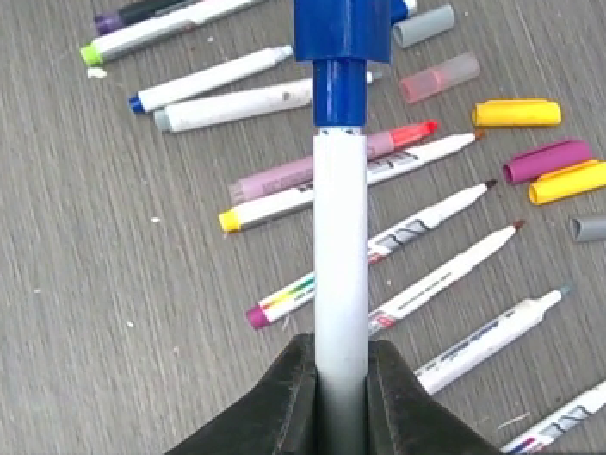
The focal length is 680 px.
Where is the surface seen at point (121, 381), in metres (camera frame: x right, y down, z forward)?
(-0.080, 0.069, 0.303)

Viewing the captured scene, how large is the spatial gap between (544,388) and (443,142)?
12.6cm

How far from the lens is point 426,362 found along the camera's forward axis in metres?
0.31

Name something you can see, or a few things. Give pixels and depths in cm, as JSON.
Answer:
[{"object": "thin white pen", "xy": [341, 212], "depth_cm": 11.3}]

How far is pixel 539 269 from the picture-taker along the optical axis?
31.9 cm

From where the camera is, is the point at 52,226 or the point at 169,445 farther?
the point at 52,226

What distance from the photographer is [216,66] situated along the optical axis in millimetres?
341

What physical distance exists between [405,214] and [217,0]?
139 mm

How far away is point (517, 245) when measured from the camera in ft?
1.05

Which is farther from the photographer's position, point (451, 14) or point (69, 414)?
point (451, 14)

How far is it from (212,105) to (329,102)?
0.22 meters

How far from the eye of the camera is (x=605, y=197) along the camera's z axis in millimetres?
329

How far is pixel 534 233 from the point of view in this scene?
0.32 m

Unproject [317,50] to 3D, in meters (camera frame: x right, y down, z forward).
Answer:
(0.003, -0.028, 0.110)

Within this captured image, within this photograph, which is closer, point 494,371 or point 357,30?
point 357,30

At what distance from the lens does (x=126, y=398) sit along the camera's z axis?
11.87 inches

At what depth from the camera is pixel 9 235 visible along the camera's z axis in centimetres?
31.9

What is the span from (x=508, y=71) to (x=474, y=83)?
0.065 feet
